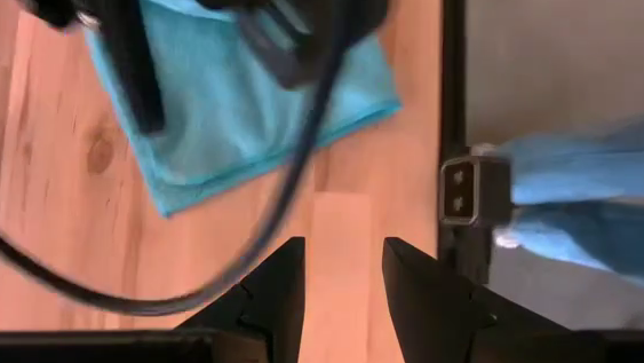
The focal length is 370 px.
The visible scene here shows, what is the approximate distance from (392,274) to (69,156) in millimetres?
264

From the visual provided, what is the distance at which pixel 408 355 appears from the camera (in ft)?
0.279

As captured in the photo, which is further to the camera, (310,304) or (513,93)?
(513,93)

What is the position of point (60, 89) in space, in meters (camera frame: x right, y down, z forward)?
(-0.191, -0.067, 0.266)

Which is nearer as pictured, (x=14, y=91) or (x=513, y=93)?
(x=14, y=91)

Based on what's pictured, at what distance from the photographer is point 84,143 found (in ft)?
0.867

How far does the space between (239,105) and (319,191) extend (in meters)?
0.088

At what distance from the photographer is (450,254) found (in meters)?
0.287

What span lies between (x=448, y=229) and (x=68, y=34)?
12.66 inches

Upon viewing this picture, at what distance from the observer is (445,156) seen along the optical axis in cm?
29.5

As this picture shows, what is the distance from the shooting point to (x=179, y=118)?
0.896 feet

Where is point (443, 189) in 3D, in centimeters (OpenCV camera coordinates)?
(9.1, 0.6, 28.0)

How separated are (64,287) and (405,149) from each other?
268mm

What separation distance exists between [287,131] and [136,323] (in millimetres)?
176

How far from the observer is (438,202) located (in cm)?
29.0

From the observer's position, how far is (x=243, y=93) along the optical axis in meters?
0.281

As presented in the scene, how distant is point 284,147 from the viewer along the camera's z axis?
0.920 ft

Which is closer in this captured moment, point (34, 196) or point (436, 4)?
point (34, 196)

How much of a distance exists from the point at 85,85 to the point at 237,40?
0.116 metres

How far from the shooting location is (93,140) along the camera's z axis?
0.265 metres

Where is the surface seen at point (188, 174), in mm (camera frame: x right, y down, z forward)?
(-98, -5, 270)
